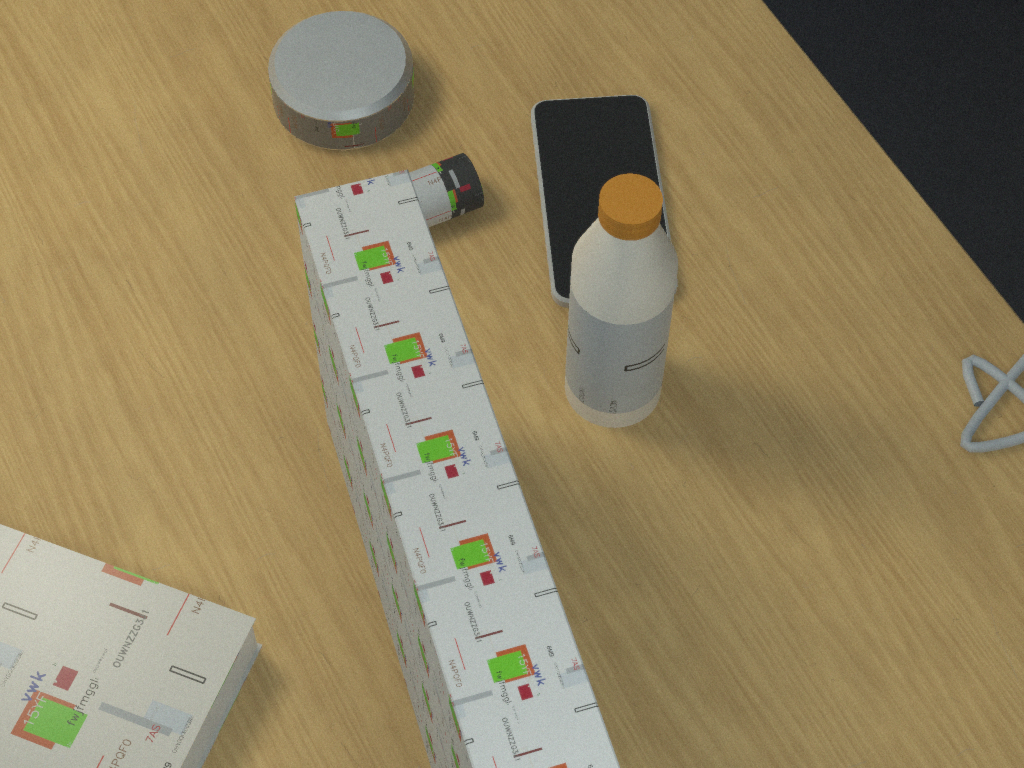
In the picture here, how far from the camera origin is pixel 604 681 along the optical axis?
956 millimetres

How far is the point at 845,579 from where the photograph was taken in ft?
3.24

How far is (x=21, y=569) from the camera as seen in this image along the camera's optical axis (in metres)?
0.95

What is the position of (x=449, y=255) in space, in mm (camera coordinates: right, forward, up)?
(-36, 1093, 73)

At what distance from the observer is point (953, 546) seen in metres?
1.00

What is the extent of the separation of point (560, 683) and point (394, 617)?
19.1 centimetres

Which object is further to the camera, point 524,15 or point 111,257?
point 524,15

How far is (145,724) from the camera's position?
0.91 metres

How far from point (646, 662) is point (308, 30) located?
1.420ft

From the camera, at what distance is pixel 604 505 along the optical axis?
1008 mm

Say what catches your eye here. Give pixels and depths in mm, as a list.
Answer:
- can [342,80]: 1115 mm

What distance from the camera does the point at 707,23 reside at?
118.7 cm

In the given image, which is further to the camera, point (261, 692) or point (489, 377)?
point (489, 377)

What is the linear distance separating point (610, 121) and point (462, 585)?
1.471 ft

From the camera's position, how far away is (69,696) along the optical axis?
915 millimetres

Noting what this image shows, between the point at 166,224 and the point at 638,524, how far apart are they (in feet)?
1.08

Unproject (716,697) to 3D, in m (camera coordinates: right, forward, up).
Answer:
(0.101, 0.951, -0.156)

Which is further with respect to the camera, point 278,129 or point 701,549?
point 278,129
